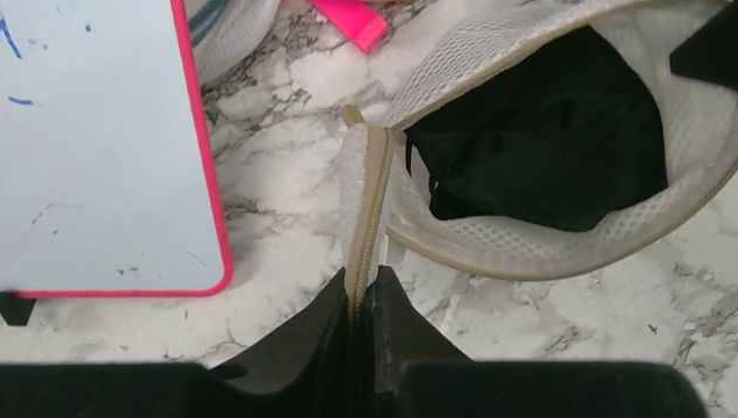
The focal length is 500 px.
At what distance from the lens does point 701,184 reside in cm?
23.3

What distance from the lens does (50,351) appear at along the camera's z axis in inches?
15.35

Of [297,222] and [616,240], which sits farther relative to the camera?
[297,222]

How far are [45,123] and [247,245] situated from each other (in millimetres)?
147

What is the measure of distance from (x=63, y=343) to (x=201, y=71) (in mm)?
233

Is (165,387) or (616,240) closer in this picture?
(165,387)

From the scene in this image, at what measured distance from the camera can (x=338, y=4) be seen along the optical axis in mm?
354

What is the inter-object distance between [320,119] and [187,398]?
0.346m

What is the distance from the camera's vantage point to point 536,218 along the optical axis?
0.805 feet

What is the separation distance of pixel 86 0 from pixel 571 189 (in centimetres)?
26.3

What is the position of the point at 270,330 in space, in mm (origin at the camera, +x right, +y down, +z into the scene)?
(-72, 90, 376)

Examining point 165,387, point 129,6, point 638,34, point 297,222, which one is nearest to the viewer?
point 165,387

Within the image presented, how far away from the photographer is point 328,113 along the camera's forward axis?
0.368 metres

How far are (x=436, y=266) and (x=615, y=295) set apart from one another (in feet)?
0.427

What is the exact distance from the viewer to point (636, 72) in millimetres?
247

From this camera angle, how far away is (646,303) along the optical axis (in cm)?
35.2

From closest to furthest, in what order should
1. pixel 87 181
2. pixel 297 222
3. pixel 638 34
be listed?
pixel 638 34 < pixel 87 181 < pixel 297 222

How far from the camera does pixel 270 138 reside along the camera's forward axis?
1.221 ft

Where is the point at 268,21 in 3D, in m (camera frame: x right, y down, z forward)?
(-0.068, -0.127, 0.344)

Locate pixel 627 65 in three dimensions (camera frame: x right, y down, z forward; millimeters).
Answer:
(130, -72, 247)

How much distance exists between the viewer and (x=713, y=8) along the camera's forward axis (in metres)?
0.213

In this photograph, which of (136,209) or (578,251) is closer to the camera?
(578,251)

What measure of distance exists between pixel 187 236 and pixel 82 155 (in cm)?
7.7
